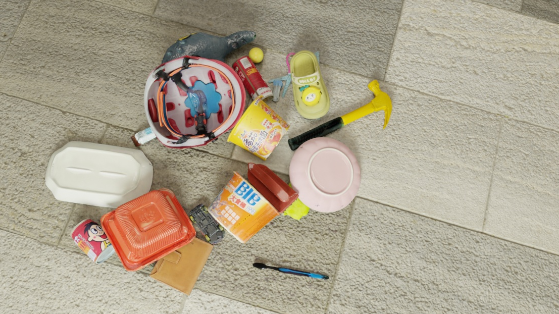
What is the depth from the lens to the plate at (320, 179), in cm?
114.8
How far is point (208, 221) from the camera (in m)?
1.115
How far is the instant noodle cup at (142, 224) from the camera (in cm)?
107.9
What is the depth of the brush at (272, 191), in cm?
113.0
